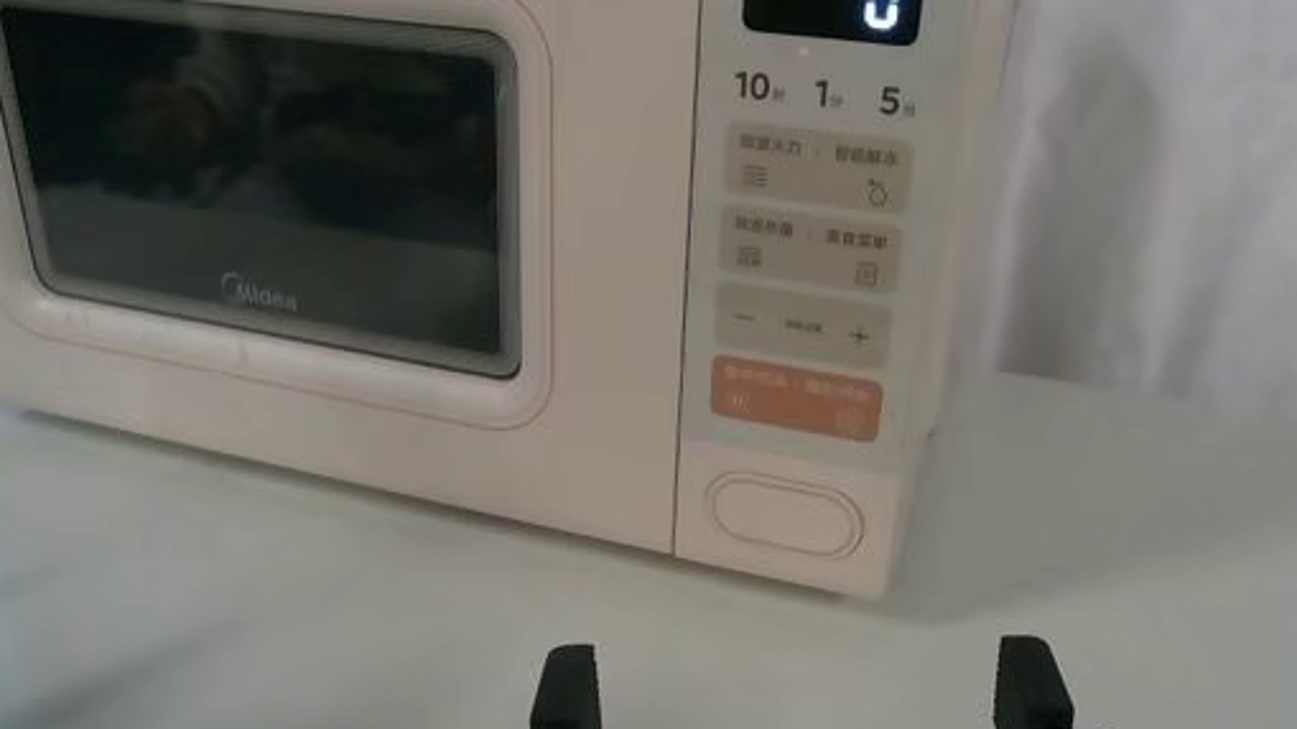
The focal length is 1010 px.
(1) I want to know how far the button at (770,511) is from the camera.
Solution: Roughly 360 mm.
(2) How long is the button at (770,511) from one end to the other?
Solution: Roughly 56 mm.
